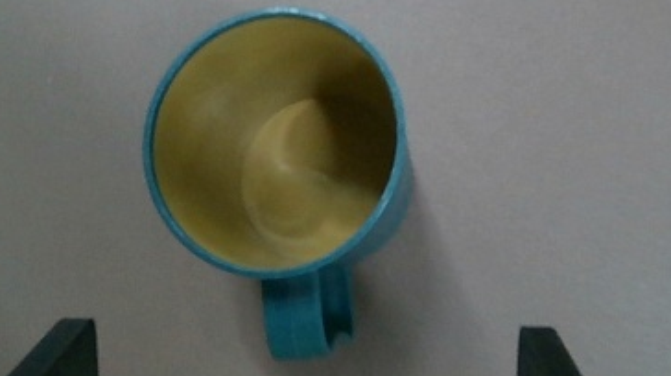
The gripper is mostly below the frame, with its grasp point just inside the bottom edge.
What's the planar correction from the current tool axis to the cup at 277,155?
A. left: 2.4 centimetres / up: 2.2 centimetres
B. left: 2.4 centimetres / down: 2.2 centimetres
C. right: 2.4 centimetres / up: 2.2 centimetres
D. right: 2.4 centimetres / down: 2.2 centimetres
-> A.
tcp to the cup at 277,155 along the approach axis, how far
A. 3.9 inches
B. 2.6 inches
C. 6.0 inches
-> C.
